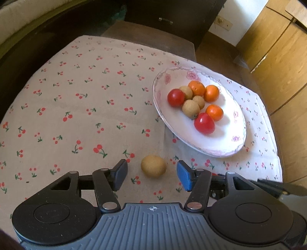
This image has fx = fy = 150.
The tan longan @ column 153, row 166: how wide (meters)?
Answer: 0.029 m
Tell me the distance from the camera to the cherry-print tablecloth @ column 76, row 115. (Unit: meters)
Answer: 0.179 m
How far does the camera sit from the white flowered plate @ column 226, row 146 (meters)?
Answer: 0.211 m
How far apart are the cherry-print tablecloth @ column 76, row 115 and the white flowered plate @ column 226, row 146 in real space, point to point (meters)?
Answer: 0.229 m
